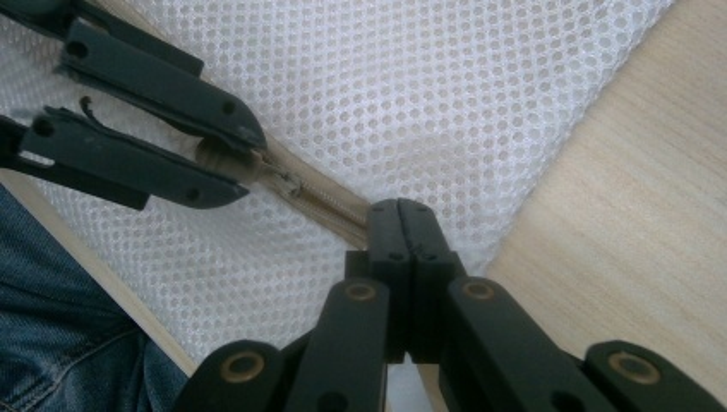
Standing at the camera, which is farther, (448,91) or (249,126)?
(448,91)

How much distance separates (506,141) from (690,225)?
0.054m

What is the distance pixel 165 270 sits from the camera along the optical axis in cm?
12.1

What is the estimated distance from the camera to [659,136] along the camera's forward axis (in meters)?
0.102

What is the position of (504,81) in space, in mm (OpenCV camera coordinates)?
(41, -36, 107)

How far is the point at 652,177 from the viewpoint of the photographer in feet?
0.336

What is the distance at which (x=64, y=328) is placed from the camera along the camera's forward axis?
0.701 feet

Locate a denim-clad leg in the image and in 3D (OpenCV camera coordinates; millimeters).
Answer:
(59,342), at (-170, 77, 207)

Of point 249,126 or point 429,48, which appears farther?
point 429,48

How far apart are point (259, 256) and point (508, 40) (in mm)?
98

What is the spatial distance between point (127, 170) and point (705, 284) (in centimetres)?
14.5

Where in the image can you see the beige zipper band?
(331,208)

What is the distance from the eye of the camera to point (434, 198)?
107 millimetres

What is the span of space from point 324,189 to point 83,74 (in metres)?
0.062

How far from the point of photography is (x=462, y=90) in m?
0.109

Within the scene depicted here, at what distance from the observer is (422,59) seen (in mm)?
113

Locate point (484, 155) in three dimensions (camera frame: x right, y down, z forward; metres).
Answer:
(0.035, -0.014, 0.106)

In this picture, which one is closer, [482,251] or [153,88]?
[153,88]

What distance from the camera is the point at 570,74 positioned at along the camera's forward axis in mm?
104
